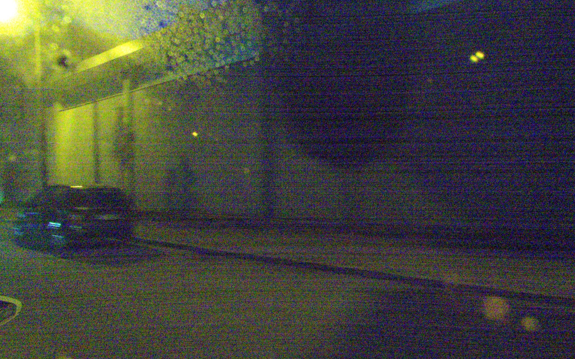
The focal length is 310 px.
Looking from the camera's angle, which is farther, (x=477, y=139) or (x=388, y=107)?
(x=477, y=139)

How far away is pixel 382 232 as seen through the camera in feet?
27.0

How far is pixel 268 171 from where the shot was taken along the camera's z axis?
11.3 metres

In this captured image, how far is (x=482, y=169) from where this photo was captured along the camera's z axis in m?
7.75

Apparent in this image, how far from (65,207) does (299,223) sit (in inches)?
245

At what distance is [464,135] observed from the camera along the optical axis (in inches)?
313

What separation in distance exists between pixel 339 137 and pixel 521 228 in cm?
490

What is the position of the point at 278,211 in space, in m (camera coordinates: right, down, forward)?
(-0.33, 1.10, 11.03)

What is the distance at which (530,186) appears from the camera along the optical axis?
23.7 feet

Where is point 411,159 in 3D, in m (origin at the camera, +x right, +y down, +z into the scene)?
(3.53, -0.54, 8.65)

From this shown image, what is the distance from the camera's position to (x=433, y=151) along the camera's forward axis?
8347 millimetres

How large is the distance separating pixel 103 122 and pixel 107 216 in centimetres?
1193

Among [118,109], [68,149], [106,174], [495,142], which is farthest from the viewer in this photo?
[68,149]

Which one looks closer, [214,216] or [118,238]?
[118,238]

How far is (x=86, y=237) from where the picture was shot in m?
7.08

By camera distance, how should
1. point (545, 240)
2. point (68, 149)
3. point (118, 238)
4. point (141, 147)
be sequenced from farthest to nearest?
point (68, 149) → point (141, 147) → point (118, 238) → point (545, 240)

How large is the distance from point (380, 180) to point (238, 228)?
457 cm

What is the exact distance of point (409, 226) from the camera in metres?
8.61

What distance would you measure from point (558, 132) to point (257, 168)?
8.67m

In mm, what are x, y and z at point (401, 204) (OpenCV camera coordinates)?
(3299, 688, 8807)

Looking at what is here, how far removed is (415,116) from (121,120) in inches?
480

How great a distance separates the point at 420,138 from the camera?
8530 mm

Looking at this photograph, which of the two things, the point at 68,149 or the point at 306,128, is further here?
the point at 68,149
